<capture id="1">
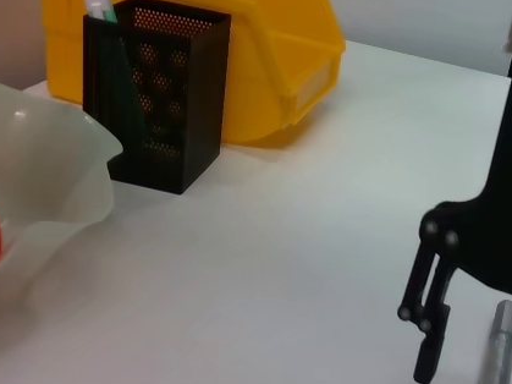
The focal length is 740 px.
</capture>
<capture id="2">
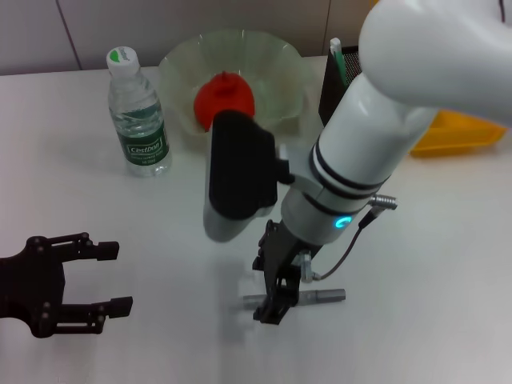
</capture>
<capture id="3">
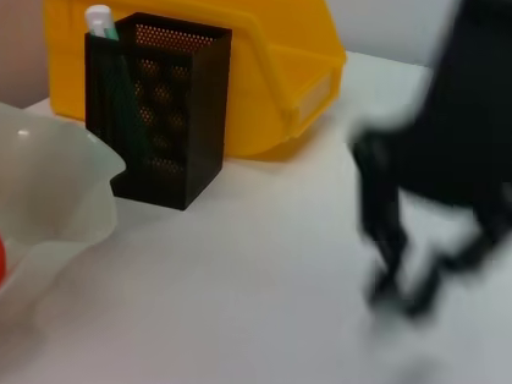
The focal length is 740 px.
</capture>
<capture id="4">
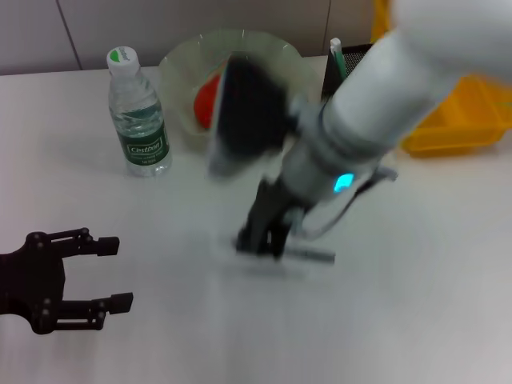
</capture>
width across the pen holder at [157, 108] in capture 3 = 9.5 cm
